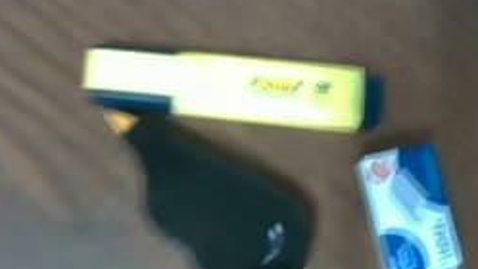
- Measure the width of the yellow highlighter @ (200, 85) from the image. I need it in inches. Round it. Answer in a sentence.
- The yellow highlighter @ (200, 85) measures 1 inch across.
- Looking at this picture, how long is the yellow highlighter @ (200, 85) (inches)? Round it. Answer in a sentence.
- The estimated length of the yellow highlighter @ (200, 85) is 5 inches.
- What's the camera depth reading for the yellow highlighter @ (200, 85) (inches)? Round it. Answer in a sentence.
- From the look of it, the yellow highlighter @ (200, 85) is 10 inches from the camera.
